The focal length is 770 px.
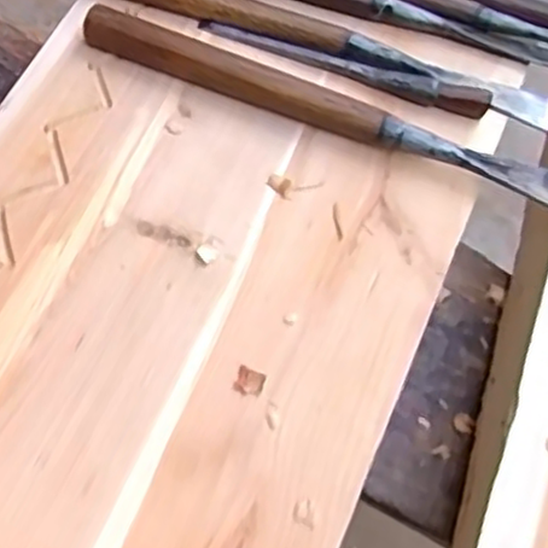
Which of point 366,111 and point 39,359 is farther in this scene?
point 366,111

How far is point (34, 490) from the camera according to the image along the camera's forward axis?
0.871 ft

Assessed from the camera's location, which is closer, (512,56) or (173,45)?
(173,45)

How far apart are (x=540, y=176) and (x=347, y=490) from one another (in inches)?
6.48

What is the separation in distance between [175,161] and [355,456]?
14.3 cm

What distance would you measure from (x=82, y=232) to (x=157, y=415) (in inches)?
3.23

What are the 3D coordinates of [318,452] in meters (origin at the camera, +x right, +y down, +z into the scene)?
(0.015, 0.062, 0.287)

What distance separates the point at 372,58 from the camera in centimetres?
36.8

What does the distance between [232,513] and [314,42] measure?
21.9 centimetres

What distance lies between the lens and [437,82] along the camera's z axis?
1.213ft

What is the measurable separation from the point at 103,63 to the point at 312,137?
10.6 centimetres

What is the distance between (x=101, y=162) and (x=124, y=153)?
0.011m

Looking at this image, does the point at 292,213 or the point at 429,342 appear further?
the point at 429,342

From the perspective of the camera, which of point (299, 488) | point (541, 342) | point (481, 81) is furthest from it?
point (481, 81)

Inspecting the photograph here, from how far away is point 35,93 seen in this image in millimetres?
341

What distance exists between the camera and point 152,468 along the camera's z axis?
0.899ft

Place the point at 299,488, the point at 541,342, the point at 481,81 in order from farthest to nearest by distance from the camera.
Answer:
the point at 481,81 → the point at 541,342 → the point at 299,488

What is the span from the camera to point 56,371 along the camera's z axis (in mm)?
287

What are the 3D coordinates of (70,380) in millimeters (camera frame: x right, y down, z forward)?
(-75, 39, 286)

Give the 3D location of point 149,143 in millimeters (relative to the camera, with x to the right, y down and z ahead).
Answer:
(-56, -59, 338)

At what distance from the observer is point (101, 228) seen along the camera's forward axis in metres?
0.314

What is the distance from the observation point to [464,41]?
1.298 feet

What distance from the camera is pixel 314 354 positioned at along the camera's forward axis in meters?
0.305
